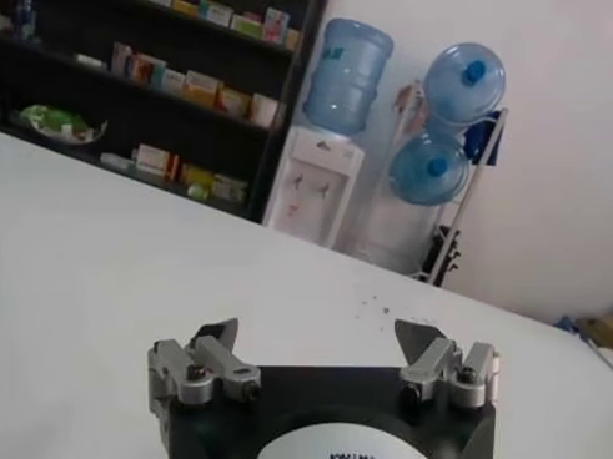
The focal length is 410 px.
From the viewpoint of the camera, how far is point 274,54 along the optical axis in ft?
5.84

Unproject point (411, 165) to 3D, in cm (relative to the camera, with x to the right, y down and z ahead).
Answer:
(38.6, -23.7, 151.6)

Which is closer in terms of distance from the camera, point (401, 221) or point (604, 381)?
point (604, 381)

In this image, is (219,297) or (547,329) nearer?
(219,297)

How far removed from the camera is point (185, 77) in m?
1.77

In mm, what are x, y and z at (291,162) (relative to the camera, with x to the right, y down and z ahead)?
(-57, -254, 1555)

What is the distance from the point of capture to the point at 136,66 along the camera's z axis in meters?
1.82

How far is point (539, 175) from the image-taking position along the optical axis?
1.86 m

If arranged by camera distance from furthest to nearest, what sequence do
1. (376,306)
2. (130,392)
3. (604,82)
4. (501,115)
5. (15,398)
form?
(604,82)
(501,115)
(376,306)
(130,392)
(15,398)

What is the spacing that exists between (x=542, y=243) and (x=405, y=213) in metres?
0.66

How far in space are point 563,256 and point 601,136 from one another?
560mm

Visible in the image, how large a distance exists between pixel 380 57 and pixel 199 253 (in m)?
1.26

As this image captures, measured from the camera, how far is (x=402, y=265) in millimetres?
2040

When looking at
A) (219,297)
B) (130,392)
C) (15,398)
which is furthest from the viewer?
(219,297)

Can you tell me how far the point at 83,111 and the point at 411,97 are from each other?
152.9 cm

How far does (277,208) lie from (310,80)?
1.945ft

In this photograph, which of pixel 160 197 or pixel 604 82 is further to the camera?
pixel 604 82

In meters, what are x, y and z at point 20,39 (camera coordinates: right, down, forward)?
(-1.212, -0.807, 1.696)

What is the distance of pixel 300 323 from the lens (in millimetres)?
430

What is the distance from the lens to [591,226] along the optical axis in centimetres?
190.4

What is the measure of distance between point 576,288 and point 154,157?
211.3cm

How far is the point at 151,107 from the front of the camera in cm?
189.8

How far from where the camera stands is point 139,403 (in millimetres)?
269
